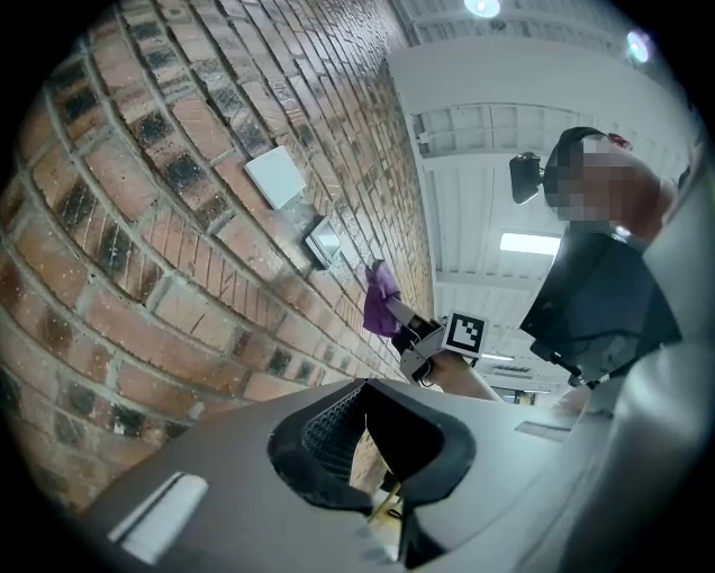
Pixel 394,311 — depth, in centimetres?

31.7

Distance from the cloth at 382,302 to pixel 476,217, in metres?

1.678

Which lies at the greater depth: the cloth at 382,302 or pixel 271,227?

cloth at 382,302

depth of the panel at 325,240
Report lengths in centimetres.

35.6

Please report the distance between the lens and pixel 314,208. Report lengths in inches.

13.1

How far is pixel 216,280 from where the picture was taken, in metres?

0.195

